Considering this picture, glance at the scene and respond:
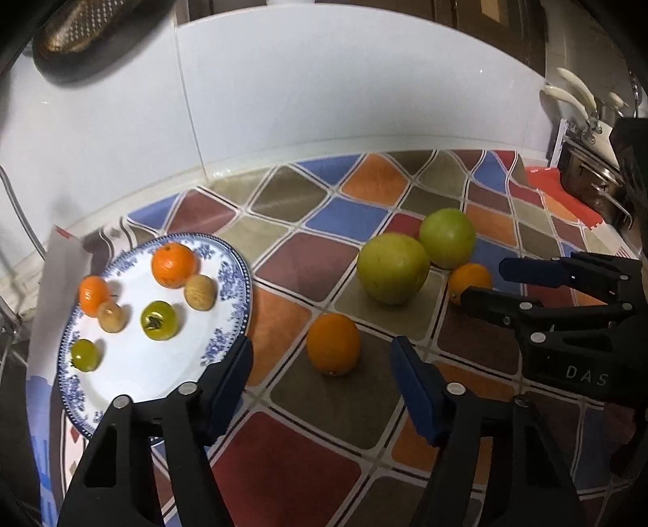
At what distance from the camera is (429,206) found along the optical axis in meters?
0.27

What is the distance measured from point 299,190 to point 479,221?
21.5cm

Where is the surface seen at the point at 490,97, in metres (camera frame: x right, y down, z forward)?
(0.282, -0.296, 0.261)

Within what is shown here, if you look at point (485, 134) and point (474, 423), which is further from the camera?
point (485, 134)

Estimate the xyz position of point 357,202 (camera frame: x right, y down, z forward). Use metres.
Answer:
(0.042, -0.085, 0.277)

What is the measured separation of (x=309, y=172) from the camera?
10.48 inches

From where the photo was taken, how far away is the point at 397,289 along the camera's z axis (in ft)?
0.49

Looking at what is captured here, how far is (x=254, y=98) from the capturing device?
0.22m

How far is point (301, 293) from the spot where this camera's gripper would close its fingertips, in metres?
0.06

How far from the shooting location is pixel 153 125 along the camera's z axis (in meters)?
0.20

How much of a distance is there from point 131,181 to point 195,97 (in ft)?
0.43

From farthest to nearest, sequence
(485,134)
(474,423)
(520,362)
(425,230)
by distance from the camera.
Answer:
(485,134) → (425,230) → (520,362) → (474,423)

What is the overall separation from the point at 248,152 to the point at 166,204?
11.6cm

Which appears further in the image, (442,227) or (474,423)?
(442,227)

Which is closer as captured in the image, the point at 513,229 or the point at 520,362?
the point at 520,362

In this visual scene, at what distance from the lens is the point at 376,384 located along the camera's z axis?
0.13 metres

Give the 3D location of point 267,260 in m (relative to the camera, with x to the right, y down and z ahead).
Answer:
(-0.047, -0.013, 0.215)

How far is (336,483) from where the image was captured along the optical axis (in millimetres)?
94

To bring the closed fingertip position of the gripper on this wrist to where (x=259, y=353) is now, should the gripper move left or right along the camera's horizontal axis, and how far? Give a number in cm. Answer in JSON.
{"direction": "left", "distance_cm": 3.9}

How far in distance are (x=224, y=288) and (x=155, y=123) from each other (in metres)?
0.21

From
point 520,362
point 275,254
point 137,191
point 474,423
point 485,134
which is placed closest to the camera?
point 474,423

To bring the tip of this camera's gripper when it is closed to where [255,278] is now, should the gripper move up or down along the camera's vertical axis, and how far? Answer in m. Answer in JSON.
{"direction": "up", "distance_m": 0.033}

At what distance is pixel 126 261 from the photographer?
21.8 centimetres

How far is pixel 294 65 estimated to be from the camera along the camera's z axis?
0.660 ft

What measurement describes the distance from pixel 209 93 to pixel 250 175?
4.44 inches

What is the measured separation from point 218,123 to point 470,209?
31.7 centimetres

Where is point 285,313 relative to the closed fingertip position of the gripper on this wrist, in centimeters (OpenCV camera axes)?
(-2.5, -0.8, 4.3)
